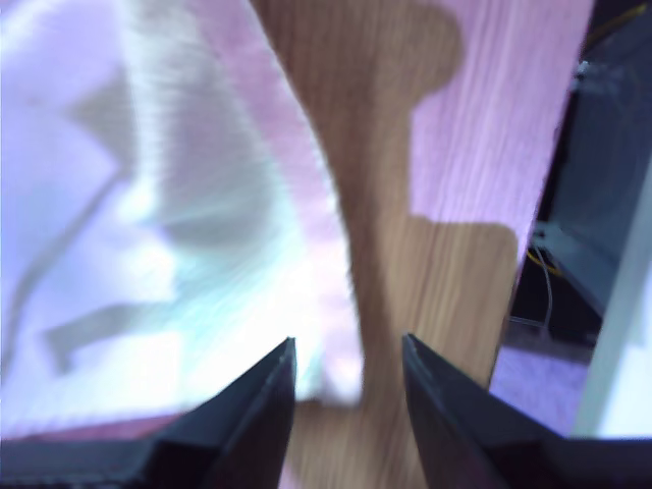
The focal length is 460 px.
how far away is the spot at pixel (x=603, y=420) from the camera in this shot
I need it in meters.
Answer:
0.149 meters.
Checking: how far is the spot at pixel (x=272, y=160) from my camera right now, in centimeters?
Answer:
13.5 centimeters.
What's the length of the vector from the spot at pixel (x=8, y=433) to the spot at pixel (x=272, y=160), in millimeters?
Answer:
138 millimeters.
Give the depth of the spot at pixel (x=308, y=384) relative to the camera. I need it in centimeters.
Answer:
15.7 centimeters.
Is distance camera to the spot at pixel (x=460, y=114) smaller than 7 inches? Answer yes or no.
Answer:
Yes.
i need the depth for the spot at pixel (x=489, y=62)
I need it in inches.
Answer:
5.2 inches.
